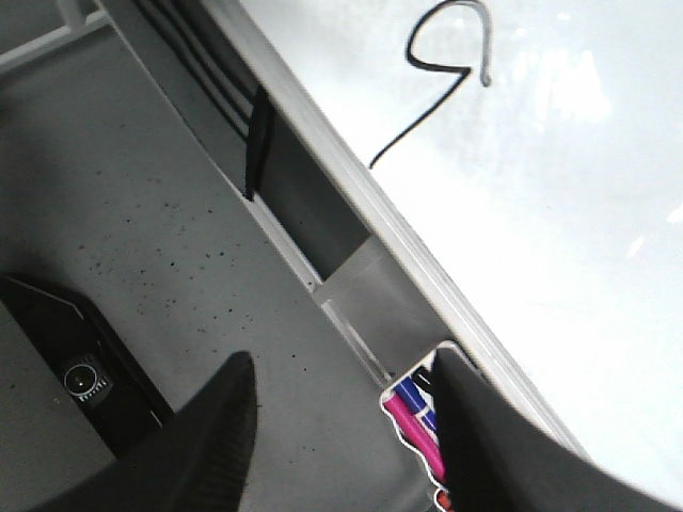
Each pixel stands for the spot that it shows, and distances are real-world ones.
1. How far is the spot at column 428, row 220 away from the spot at column 257, row 62? A rough figure will do. Tell me briefly.
About 14 centimetres.
2. Let me know how far beyond the spot at column 435, row 340 the spot at column 162, row 227 sits along the viewing direction. A rough figure will do. Answer in a sentence.
The spot at column 162, row 227 sits 64 centimetres further back.
3. Tell me which of the spot at column 146, row 207 and the spot at column 257, row 62 sits nearer to the lens. Answer in a sentence.
It's the spot at column 257, row 62.
4. Checking: how far is the spot at column 56, row 374 from my camera right now? A rough figure will do. Tell me briefly.
Close to 83 centimetres.
5. If I'm looking through this camera, how far away is the spot at column 315, row 392? A rough figure will do. Answer in a sentence.
The spot at column 315, row 392 sits about 109 centimetres away.
6. Along the viewing direction, how far away is the spot at column 428, row 220? A rough figure will do. Tell me briefly.
Close to 30 centimetres.
7. For the log: distance between the spot at column 56, row 374 and the spot at column 435, row 340? A rough figure will do. Tell me briefly.
65 centimetres or so.
